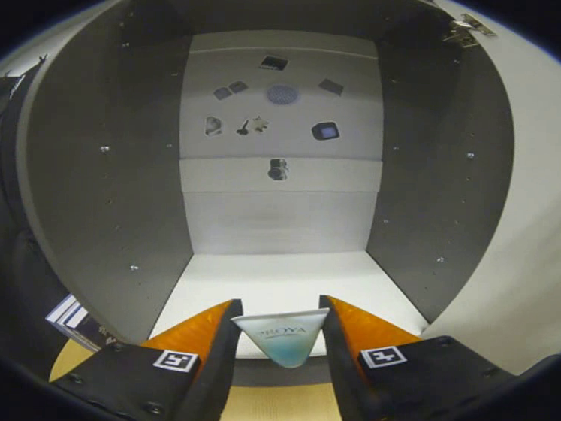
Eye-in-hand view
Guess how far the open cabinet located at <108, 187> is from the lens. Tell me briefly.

The open cabinet located at <108, 187> sits about 210 mm away.

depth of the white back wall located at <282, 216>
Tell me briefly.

Estimated at 480 mm.

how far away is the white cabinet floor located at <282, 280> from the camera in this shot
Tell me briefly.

Roughly 414 mm from the viewpoint.

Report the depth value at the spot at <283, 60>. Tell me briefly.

The depth is 381 mm.

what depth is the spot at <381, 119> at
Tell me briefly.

Close to 423 mm.

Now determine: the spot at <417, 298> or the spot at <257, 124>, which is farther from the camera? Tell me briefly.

The spot at <257, 124>, by depth.

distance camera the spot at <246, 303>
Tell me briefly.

Close to 348 mm.

